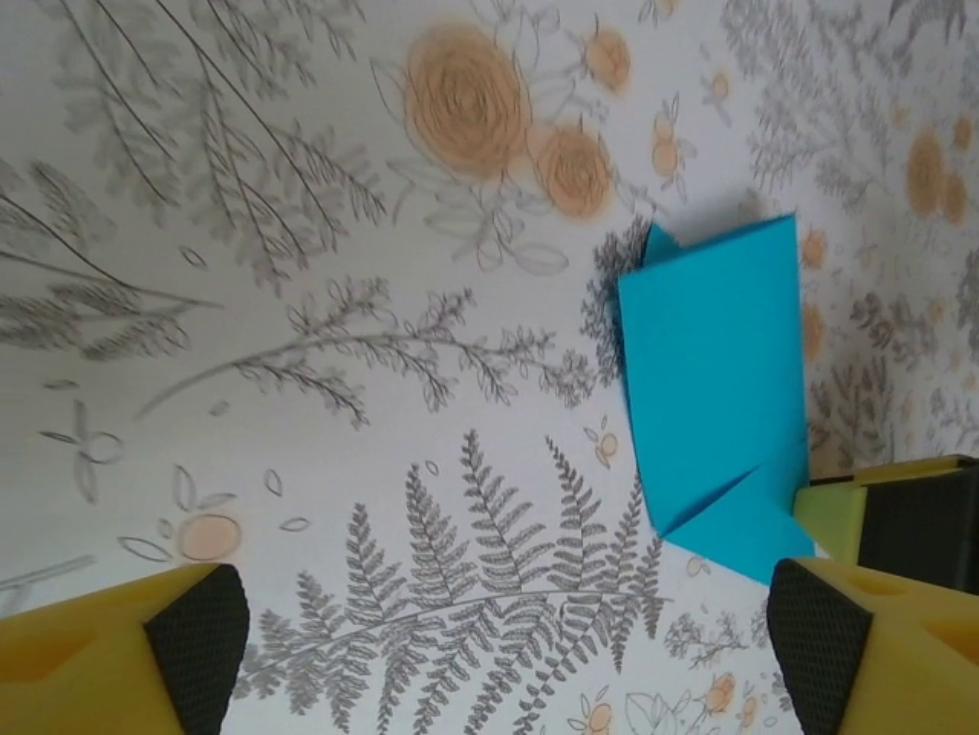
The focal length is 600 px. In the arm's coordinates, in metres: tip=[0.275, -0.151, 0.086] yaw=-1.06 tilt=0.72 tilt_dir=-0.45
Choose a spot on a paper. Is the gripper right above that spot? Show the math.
Paper: pixel (712, 383)
Spot straight below the gripper: (340, 490)
Gap right in the image ≈ 0.144 m
Gap up in the image ≈ 0.019 m
Image right, in the arm's axes = (cos(yaw), sin(yaw)) = (cos(-1.06), sin(-1.06)) = (0.489, -0.872)
Image up, in the arm's axes = (-sin(yaw), cos(yaw)) = (0.872, 0.489)
Move = gap right · image right + gap up · image up = 0.144 · (0.489, -0.872) + 0.019 · (0.872, 0.489) = (0.087, -0.116) m
New position = tip + move = (0.275, -0.151) + (0.087, -0.116) = (0.362, -0.267) m
Distance to move = √(0.087² + (-0.116)²) = 0.145 m
Lined up (within 0.02 m)? 0.145 ≥ 0.02, so no
